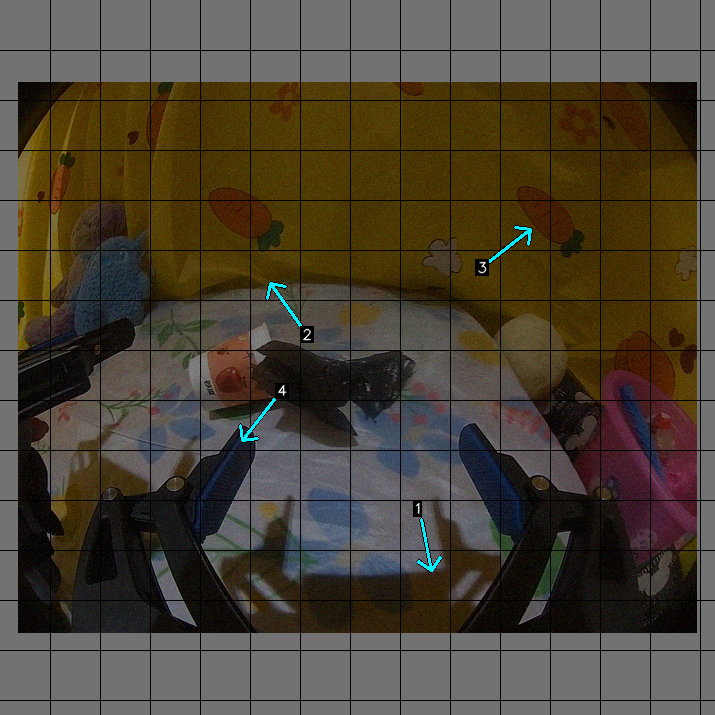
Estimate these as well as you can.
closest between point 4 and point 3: point 4
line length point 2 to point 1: 47.9 centimetres
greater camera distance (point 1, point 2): point 2
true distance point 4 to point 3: 52.2 centimetres
